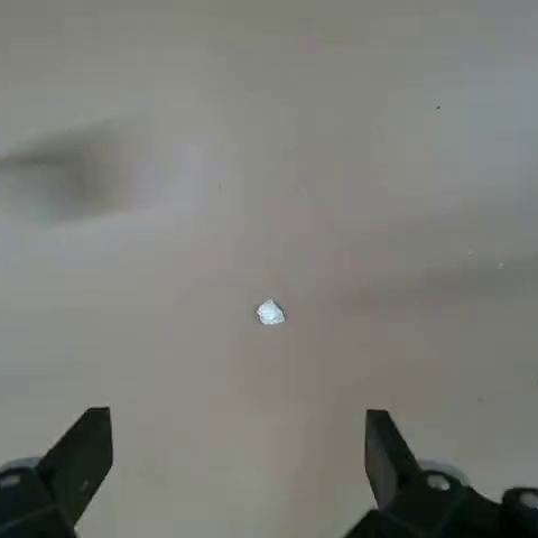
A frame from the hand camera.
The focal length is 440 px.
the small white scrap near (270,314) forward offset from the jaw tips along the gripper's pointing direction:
44.3 cm
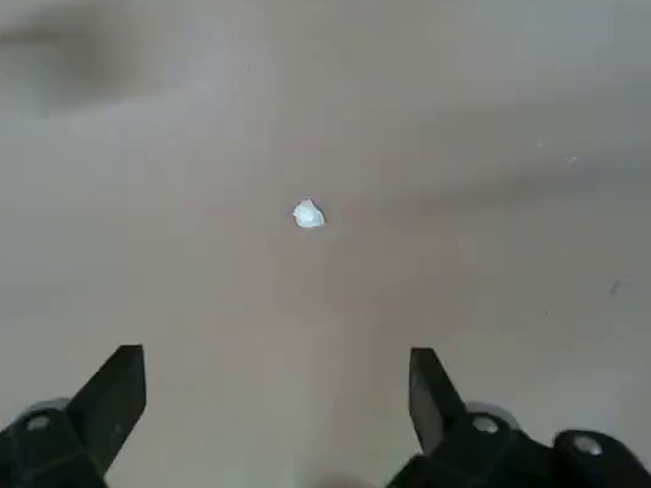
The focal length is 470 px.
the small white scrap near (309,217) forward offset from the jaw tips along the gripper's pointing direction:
41.5 cm
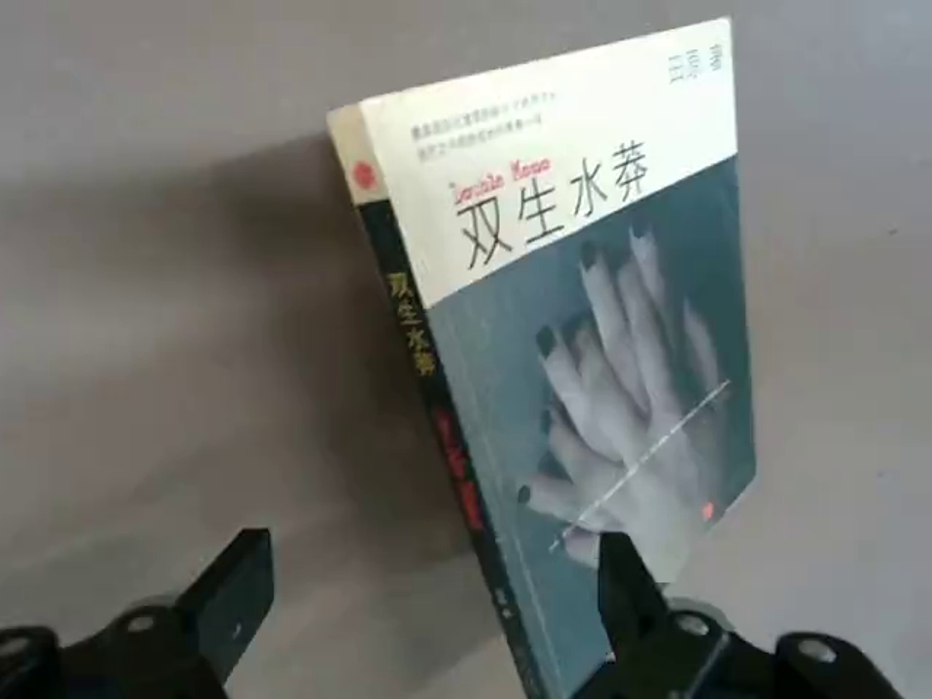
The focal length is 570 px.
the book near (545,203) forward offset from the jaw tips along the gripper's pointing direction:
2.3 cm
